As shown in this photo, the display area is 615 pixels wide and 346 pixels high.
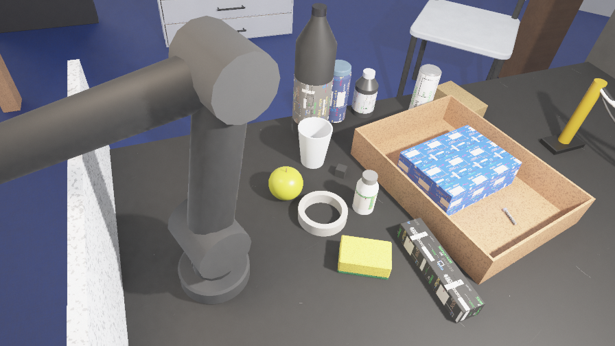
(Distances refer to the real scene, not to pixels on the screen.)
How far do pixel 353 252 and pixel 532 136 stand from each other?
0.645 meters

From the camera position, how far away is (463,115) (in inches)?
41.93

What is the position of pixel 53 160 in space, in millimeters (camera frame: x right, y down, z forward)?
(-310, -15, 525)

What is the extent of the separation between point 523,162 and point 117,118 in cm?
84.3

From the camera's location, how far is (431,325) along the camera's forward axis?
720 millimetres

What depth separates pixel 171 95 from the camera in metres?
0.486

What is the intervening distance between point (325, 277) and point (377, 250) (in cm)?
10.4

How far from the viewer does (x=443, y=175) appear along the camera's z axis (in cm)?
87.7

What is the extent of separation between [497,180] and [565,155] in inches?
11.38

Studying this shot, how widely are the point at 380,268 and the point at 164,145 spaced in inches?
22.35

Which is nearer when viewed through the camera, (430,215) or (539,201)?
(430,215)

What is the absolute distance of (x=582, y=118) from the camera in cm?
101.1

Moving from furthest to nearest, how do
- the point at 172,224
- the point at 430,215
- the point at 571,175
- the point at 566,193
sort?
the point at 571,175 → the point at 566,193 → the point at 430,215 → the point at 172,224

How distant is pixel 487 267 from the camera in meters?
0.745

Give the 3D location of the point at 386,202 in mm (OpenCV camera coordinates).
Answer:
(166, 62, 911)

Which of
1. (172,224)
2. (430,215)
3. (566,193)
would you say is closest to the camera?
(172,224)

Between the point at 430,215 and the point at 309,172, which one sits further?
the point at 309,172

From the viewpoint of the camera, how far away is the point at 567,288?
2.582 feet

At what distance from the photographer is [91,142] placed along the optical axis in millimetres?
513

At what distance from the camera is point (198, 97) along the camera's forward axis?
0.490 m

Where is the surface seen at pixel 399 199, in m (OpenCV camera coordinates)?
(0.194, 0.055, 0.903)

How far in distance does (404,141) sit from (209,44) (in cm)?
68.1

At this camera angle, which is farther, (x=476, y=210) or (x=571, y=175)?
(x=571, y=175)
